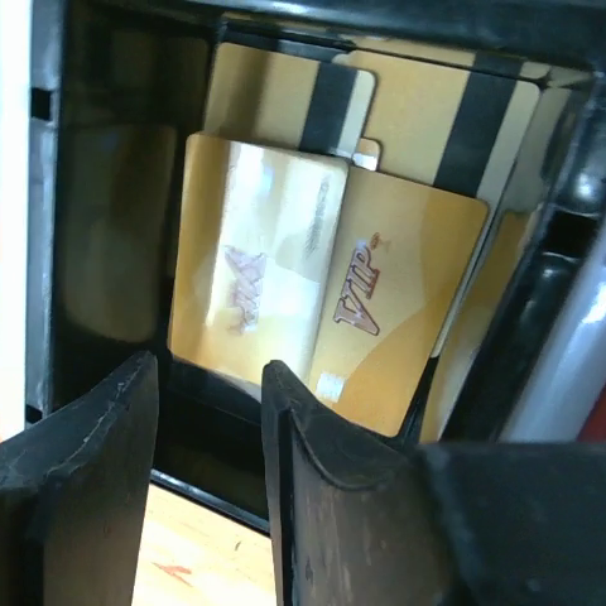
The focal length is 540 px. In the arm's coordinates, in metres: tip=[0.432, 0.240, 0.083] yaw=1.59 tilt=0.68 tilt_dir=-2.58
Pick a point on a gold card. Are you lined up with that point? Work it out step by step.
Gold card: at (263, 195)
Spot straight below the gripper: (265, 313)
Error right in the image ≈ -0.001 m
Error up in the image ≈ 0.042 m
Image right, in the arm's axes = (cos(yaw), sin(yaw)) = (cos(1.59), sin(1.59)) = (-0.019, 1.000)
Image up, in the arm's axes = (-sin(yaw), cos(yaw)) = (-1.000, -0.019)
Move = error right · image right + error up · image up = -0.001 · (-0.019, 1.000) + 0.042 · (-1.000, -0.019) = (-0.042, -0.002) m
Goal = tip + move = (0.432, 0.240) + (-0.042, -0.002) = (0.390, 0.238) m
Distance to move = √((-0.042)² + (-0.002)²) = 0.042 m
Lined up (within 0.02 m)? 0.042 ≥ 0.02, so no
